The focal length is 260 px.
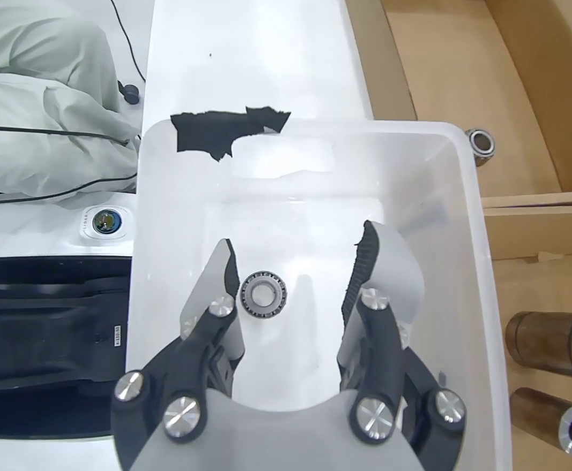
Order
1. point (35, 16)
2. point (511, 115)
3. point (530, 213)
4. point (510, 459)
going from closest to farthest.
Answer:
1. point (510, 459)
2. point (530, 213)
3. point (511, 115)
4. point (35, 16)

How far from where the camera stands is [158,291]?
0.148 meters

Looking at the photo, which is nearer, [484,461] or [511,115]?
[484,461]

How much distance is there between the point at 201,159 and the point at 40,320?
1.760ft

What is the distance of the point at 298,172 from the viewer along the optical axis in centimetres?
19.8

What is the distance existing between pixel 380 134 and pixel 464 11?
0.318 m

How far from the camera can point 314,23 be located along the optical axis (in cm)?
28.9

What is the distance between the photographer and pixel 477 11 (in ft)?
0.989

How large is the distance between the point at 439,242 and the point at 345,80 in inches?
8.07

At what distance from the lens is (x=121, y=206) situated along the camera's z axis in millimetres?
470

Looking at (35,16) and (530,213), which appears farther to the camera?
(35,16)

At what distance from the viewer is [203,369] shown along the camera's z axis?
6.9 cm

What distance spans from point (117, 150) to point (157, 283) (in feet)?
1.619

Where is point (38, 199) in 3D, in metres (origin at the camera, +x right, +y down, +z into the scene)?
(-0.424, -0.062, 0.423)

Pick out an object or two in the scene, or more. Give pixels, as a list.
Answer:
- clear bin (472, 195)
- small bearing ring (264, 296)

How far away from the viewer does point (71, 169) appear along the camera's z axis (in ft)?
1.376

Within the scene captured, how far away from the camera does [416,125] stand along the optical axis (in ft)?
0.504

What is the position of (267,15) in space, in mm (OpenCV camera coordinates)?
(-22, -256, 290)
